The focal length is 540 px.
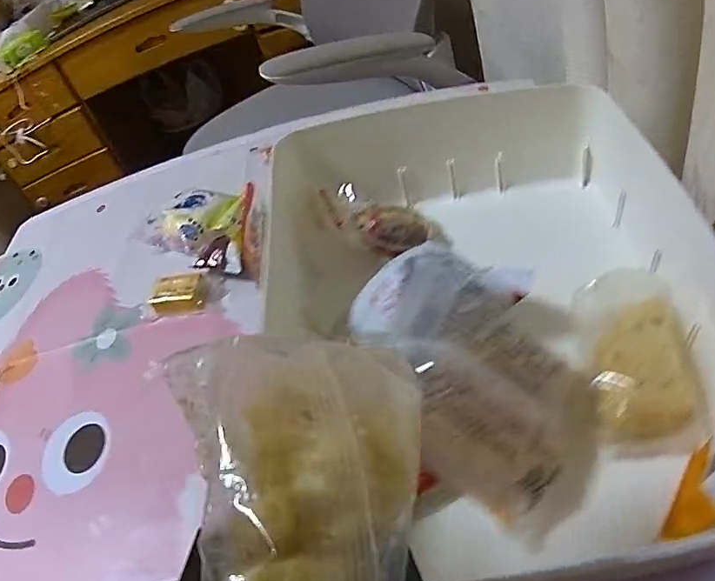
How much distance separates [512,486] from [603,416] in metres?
0.062

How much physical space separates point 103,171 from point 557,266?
1406 millimetres

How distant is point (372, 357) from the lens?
4.62 inches

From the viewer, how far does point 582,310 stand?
1.012ft

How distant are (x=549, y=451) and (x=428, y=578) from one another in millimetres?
89

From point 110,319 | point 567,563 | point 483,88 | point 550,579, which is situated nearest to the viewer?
point 550,579

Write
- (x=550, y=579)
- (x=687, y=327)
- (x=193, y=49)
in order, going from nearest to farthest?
(x=550, y=579)
(x=687, y=327)
(x=193, y=49)

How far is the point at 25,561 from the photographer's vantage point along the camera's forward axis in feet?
0.947

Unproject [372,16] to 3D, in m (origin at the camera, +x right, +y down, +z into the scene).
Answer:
(0.037, -0.473, 0.824)

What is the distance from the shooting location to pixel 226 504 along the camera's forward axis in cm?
9.2

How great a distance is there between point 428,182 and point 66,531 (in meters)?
0.375

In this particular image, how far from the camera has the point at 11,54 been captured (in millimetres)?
1135

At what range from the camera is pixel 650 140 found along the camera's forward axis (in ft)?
1.122

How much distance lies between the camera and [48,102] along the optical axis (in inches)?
47.66

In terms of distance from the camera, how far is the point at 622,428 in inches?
9.63

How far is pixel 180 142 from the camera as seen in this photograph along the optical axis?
1.706 metres

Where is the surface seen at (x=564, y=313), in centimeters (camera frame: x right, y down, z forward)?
(13.6, 1.0, 33.1)

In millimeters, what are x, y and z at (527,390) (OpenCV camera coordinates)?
(81, 44, 241)

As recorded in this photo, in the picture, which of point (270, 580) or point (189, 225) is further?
point (189, 225)

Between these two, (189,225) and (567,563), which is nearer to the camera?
(567,563)

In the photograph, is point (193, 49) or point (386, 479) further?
point (193, 49)

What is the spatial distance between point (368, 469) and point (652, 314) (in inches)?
9.96

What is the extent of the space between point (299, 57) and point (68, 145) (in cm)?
103.6
